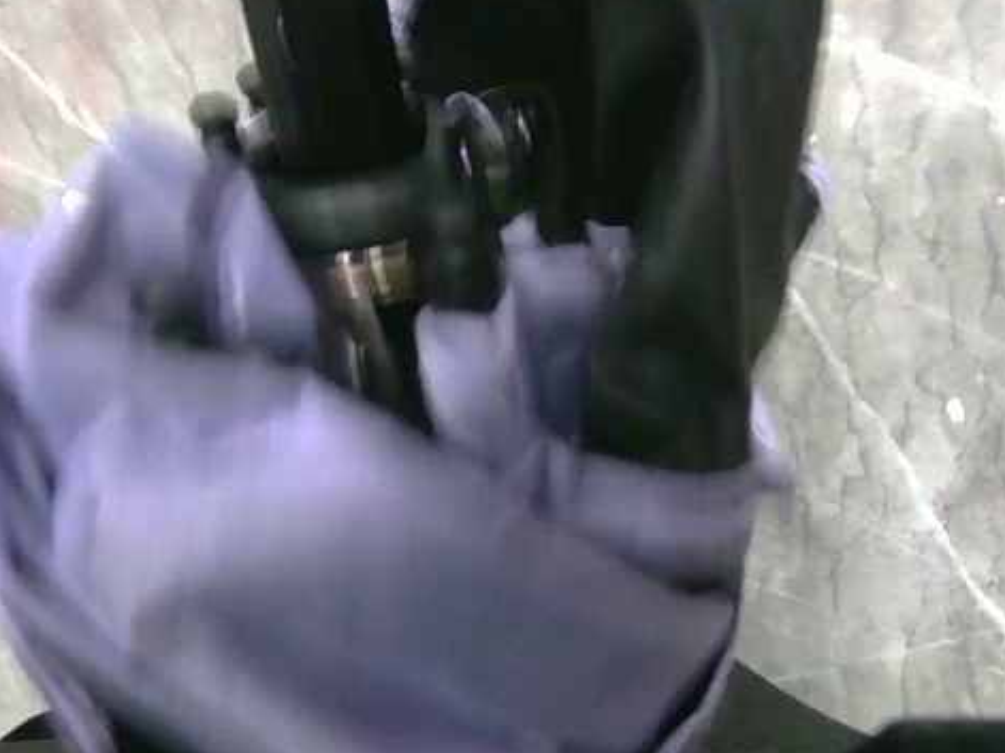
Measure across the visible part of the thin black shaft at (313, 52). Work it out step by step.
Real span ≈ 1.0 cm
Opposite edges: (257, 65), (391, 36)
Span in the image = sqrt((391 - 257)^2 + (65 - 36)^2) = 137 px
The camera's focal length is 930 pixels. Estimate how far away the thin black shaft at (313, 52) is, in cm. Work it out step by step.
Depth = focal length * real span / span in the image = 930 * 1.0 / 137 = 6.8 cm
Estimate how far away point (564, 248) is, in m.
0.08
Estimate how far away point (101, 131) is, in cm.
19.6
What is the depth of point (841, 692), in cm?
19.0
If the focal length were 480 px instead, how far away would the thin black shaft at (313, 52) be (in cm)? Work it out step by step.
Depth = focal length * real span / span in the image = 480 * 1.0 / 137 = 3.5 cm
